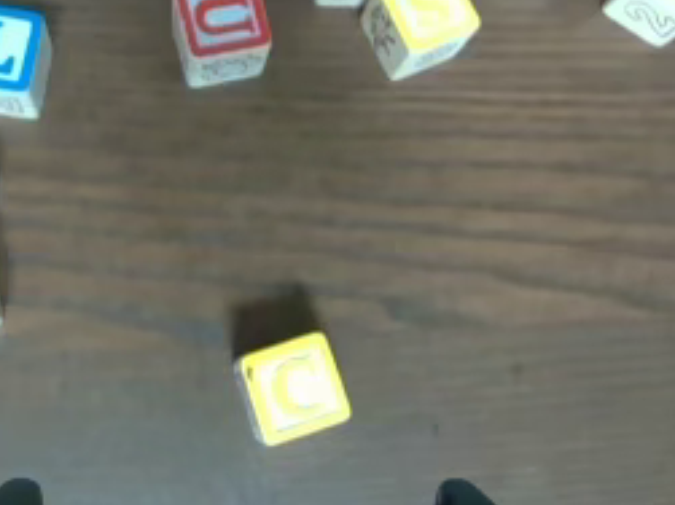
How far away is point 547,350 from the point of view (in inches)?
13.41

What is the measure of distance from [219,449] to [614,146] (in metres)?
0.195

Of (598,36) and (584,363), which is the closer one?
(584,363)

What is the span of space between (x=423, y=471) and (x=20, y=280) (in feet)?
0.528

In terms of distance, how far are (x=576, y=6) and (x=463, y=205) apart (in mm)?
99

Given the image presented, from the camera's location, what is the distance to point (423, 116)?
13.63 inches

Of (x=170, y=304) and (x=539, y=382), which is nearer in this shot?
(x=170, y=304)

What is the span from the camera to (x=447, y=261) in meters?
0.338

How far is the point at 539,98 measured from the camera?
14.07 inches

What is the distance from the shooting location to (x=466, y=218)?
34.3 centimetres

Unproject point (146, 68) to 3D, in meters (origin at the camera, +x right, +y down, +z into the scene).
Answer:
(-0.073, -0.071, 0.327)

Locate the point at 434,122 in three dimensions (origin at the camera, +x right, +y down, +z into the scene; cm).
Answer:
(3.7, -5.1, 34.7)

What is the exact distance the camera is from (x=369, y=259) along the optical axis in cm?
33.2

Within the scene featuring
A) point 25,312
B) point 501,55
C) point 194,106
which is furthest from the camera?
point 501,55

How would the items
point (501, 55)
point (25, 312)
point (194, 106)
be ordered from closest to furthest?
point (25, 312), point (194, 106), point (501, 55)

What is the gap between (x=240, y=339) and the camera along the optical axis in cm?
31.8

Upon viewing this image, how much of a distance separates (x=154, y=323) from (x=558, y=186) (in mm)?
165

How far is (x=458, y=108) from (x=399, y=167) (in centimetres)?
3.5

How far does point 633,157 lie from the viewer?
36.1 cm

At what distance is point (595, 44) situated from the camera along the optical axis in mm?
366

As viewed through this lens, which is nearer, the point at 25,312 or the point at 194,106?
the point at 25,312

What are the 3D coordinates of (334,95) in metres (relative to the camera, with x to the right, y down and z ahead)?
(-0.002, -0.061, 0.340)

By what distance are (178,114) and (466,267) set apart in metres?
0.123
